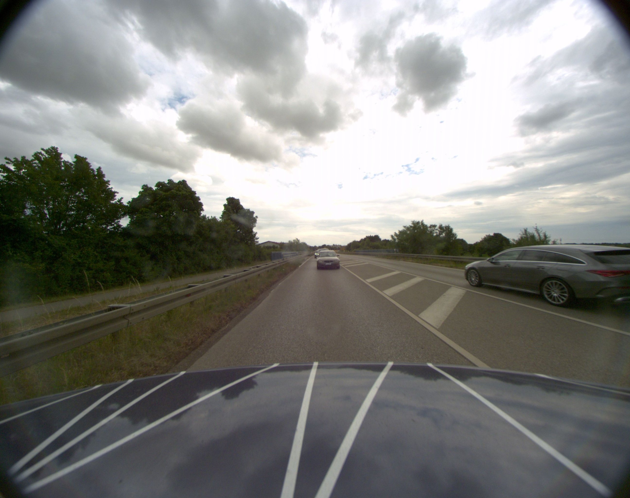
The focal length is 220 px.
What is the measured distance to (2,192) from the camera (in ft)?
35.1

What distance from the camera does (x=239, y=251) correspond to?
22.5m

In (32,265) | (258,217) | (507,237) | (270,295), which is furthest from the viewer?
(507,237)

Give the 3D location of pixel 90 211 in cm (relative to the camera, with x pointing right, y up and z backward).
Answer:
(-1328, 234, -1303)

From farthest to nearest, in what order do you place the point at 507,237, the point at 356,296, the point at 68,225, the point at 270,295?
the point at 507,237 → the point at 68,225 → the point at 270,295 → the point at 356,296

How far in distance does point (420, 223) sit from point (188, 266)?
26.5 metres

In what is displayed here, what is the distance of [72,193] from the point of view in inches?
496

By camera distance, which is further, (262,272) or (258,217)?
(258,217)

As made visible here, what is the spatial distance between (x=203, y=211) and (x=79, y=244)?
7.35 meters

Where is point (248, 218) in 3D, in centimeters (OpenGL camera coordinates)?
(-727, 351, -2370)

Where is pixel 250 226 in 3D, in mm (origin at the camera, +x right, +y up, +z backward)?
(-7222, 2777, -24303)

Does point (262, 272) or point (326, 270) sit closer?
point (262, 272)

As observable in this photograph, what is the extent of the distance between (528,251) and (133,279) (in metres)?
23.4

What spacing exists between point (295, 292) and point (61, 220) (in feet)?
46.2

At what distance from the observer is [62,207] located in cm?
1190

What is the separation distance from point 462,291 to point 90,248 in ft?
59.7

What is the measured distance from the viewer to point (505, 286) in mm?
6499

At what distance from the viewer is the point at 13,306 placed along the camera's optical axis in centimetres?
932

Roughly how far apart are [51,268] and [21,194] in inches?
150

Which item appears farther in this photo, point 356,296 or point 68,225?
point 68,225

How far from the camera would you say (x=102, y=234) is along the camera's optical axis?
45.1 ft

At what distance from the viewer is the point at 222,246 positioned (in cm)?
2042

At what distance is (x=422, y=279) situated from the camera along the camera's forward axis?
1085 centimetres
